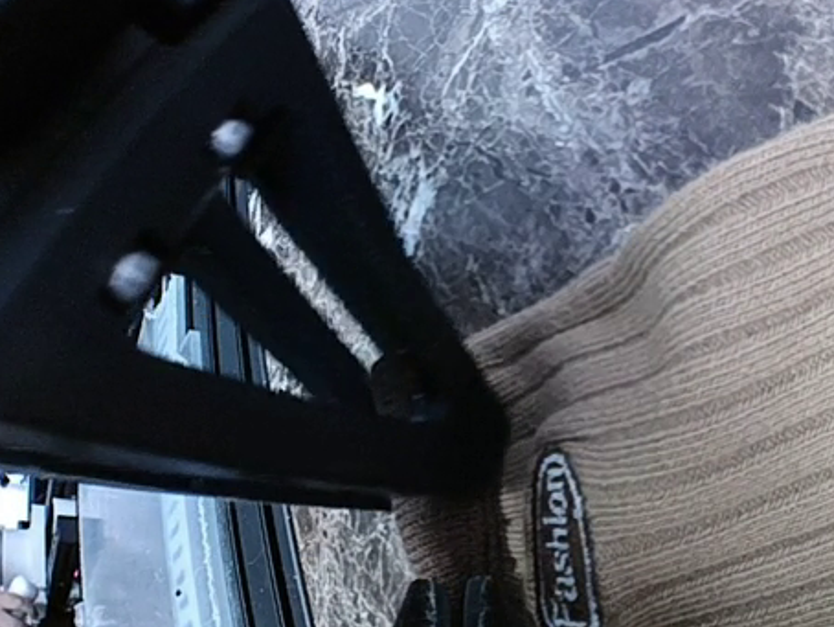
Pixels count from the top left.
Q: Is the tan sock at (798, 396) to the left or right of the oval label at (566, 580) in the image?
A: Right
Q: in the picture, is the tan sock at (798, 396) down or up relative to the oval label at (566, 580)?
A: Up
